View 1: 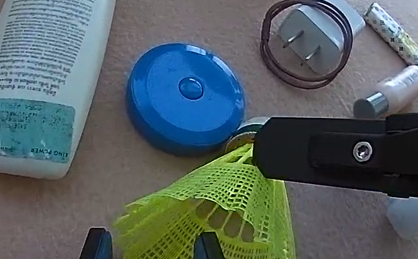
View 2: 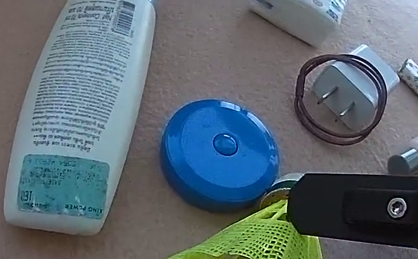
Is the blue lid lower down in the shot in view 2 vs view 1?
Yes.

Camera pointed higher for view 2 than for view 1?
Yes.

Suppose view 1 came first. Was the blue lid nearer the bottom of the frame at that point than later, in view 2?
No.

